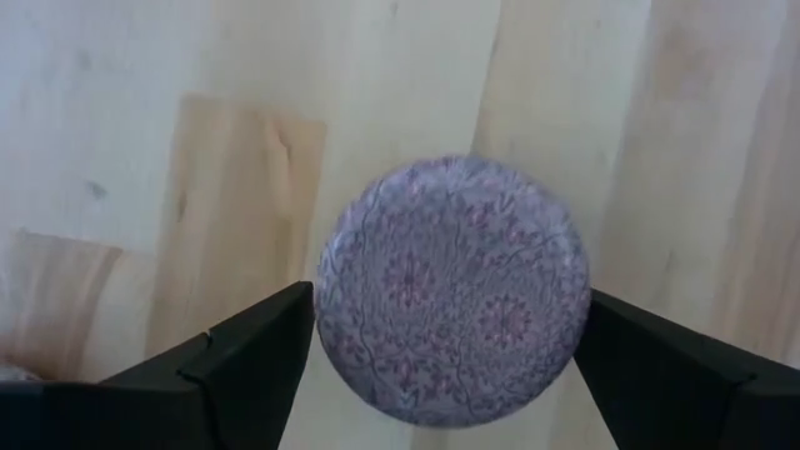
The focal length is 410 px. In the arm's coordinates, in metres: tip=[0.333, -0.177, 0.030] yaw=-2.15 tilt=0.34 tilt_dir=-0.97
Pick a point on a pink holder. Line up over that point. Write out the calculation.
Pink holder: at (453, 298)
Where the gripper would land: (440, 299)
Offset right in the picture: about -0.003 m
Offset up in the picture: about 0.005 m
Picture right, in the arm's axes = (cos(yaw), sin(yaw)) = (cos(-2.15), sin(-2.15)) = (-0.547, -0.837)
Picture up, in the arm's axes = (-sin(yaw), cos(yaw)) = (0.837, -0.547)
Move = offset right * picture right + offset up * picture up = -0.003 * (-0.547, -0.837) + 0.005 * (0.837, -0.547) = (0.006, 0.000) m
Target = tip + move = (0.333, -0.177) + (0.006, 0.000) = (0.339, -0.177) m
Length of the move = sqrt(0.006^2 + 0.000^2) = 0.006 m
Lined up already (within 0.02 m)? 0.006 < 0.02, so yes
